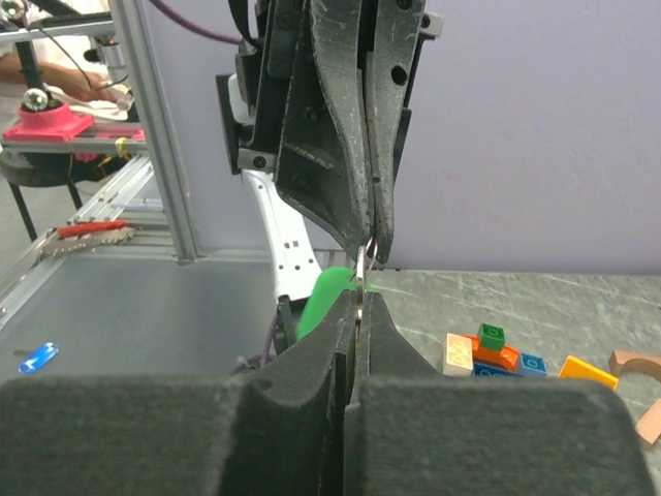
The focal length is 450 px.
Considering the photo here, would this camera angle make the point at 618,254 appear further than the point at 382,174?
Yes

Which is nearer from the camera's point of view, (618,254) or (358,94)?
(358,94)

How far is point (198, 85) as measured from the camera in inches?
26.17

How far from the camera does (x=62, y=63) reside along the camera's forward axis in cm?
119.9

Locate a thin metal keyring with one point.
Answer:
(368, 252)

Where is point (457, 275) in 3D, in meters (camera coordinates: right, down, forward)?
(0.221, 0.048, 0.762)

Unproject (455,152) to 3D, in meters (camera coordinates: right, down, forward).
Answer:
(0.198, -0.151, 0.689)

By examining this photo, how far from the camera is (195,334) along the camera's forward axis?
66.3 centimetres

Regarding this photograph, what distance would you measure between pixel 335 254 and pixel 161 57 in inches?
15.92

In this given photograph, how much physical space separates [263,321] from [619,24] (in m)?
0.651

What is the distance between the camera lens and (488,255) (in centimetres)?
79.4

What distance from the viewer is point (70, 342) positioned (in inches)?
26.08

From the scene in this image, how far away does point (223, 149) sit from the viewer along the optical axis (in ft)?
2.360

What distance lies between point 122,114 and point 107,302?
784mm

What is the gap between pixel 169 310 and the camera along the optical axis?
70.7cm

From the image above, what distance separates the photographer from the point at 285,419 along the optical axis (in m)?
0.045

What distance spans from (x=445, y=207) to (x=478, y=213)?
0.059 m

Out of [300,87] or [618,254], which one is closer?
[300,87]
